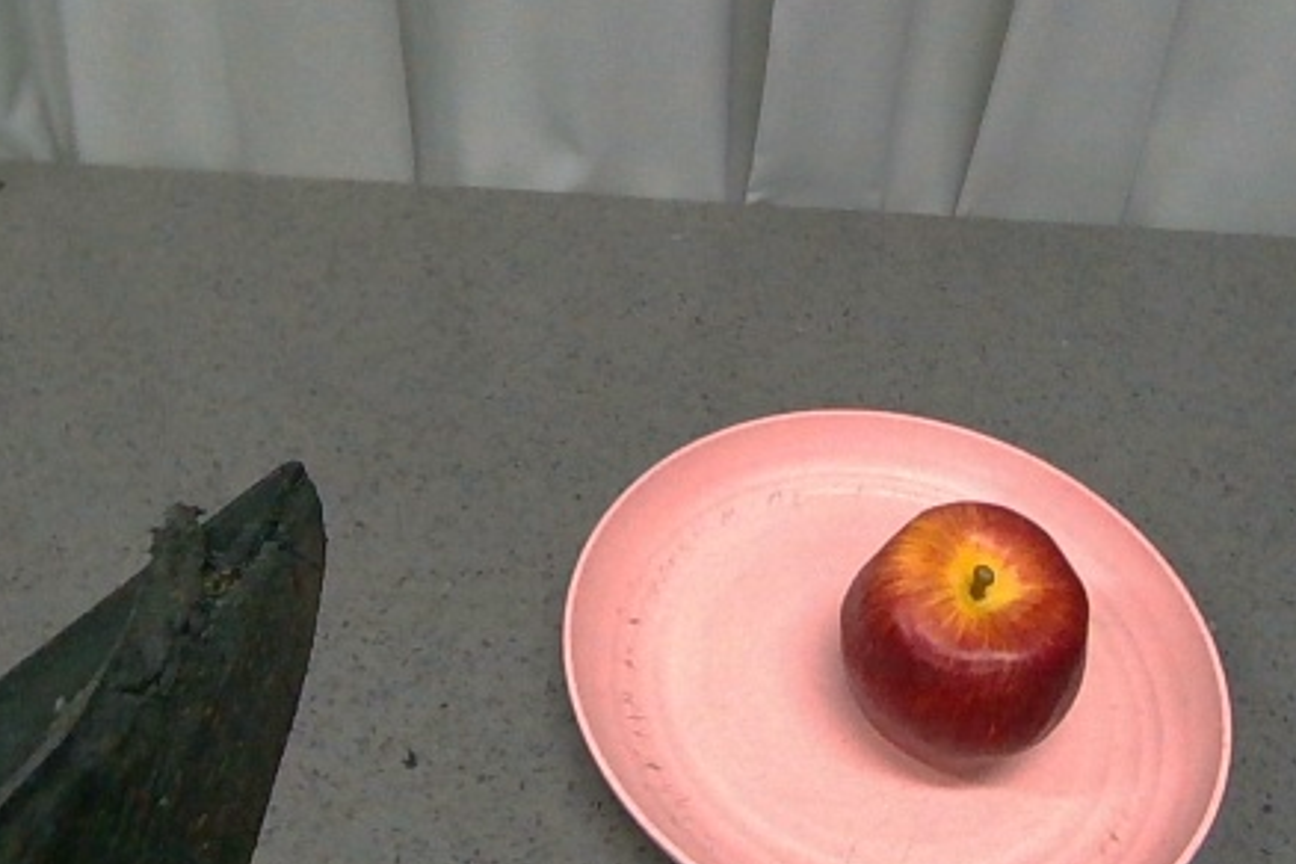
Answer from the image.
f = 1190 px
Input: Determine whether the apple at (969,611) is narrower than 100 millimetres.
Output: Yep
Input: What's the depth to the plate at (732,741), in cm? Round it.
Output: Roughly 40 centimetres
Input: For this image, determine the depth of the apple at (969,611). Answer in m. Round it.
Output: Roughly 0.36 metres
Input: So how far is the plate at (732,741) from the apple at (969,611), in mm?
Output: Roughly 96 millimetres
